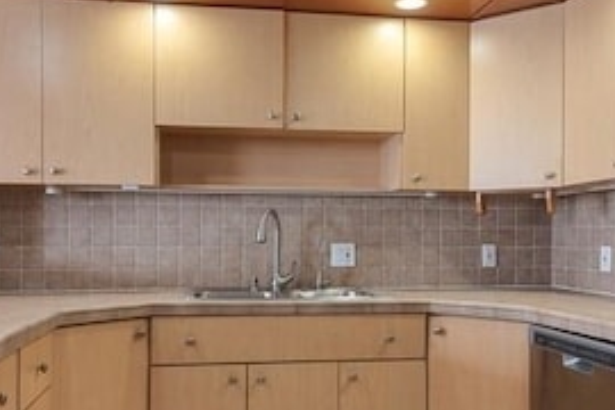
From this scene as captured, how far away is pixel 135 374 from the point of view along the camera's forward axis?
2.29 m

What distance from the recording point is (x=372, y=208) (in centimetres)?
308

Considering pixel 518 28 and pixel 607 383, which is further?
pixel 518 28

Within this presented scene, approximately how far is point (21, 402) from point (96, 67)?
56.0 inches

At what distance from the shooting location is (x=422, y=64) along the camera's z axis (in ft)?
9.48

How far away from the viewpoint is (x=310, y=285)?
300 centimetres

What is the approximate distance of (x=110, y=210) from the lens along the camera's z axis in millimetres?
2875

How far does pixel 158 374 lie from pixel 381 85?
1.50 m

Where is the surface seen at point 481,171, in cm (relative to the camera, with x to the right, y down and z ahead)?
(75, -14, 285)

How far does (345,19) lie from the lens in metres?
2.84

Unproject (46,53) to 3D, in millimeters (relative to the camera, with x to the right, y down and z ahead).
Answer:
(-1027, -590, 2614)

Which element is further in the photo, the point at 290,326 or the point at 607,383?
the point at 290,326

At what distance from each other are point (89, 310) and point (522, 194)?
207 centimetres

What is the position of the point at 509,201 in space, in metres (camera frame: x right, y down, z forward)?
(0.97, -0.01, 3.17)

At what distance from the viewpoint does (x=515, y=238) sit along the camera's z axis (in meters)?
3.17

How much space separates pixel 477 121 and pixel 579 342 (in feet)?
3.93

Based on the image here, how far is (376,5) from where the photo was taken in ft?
9.05

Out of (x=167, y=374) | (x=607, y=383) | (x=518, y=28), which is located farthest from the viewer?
(x=518, y=28)

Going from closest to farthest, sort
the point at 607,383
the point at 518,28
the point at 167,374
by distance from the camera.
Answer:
the point at 607,383 < the point at 167,374 < the point at 518,28

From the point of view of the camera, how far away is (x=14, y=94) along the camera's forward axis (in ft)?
8.47

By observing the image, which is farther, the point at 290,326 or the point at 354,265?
the point at 354,265

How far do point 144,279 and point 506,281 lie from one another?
5.57 ft

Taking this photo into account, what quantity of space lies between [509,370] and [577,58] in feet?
3.96
